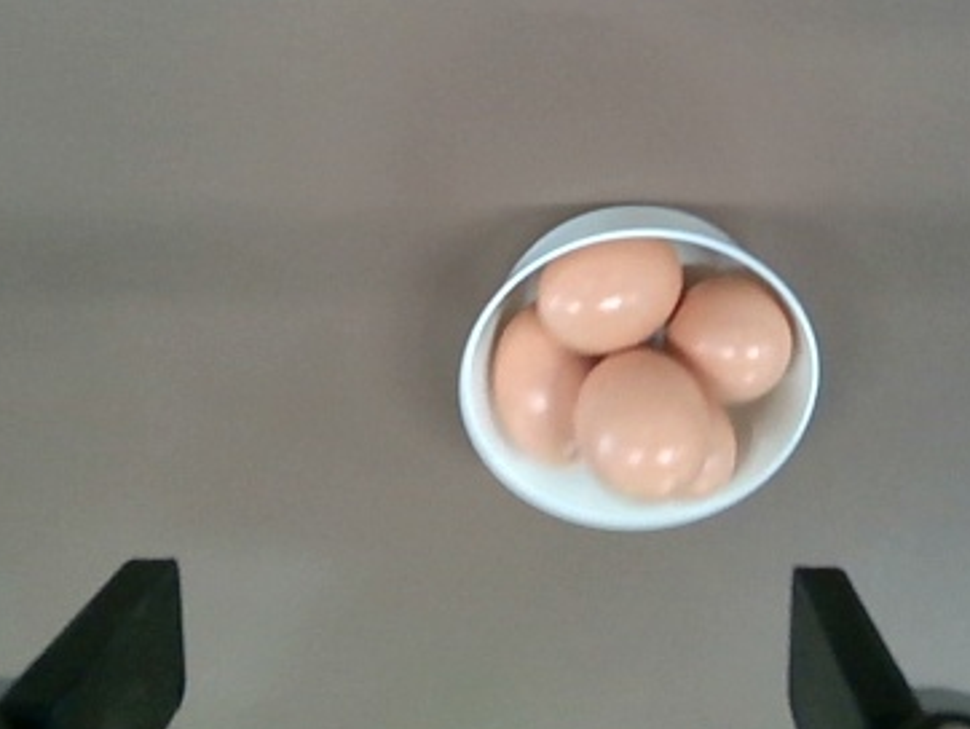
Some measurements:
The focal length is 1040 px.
If the camera pans right, will the bowl seen at [775, 422] drift toward the middle of the frame? Return JSON.
Answer:
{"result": "yes"}
Would the part of the bowl seen at [775, 422] survive a crop that discards the right half of the image? Return JSON.
Answer:
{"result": "no"}
